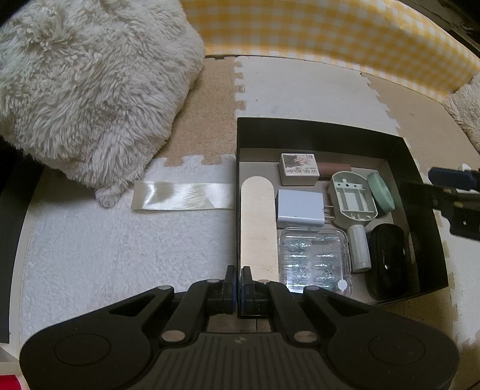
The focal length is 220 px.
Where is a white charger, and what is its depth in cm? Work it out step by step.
Location: (300, 208)
Edges: (299, 190), (300, 227)
Apparent size = √((300 - 299)² + (227 - 190)²) = 37 px
Actual size ≈ 3.6 cm
Depth = focal length · actual size / apparent size = 220 · 3.6 / 37 = 21.4 cm
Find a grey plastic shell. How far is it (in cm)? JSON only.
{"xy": [352, 196], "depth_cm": 22.2}
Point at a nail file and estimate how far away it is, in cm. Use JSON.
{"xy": [258, 225], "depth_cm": 20.9}
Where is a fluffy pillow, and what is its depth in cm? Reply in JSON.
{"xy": [84, 90], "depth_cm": 13.8}
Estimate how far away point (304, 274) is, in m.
0.201
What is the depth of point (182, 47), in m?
0.228
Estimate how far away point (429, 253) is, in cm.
16.4
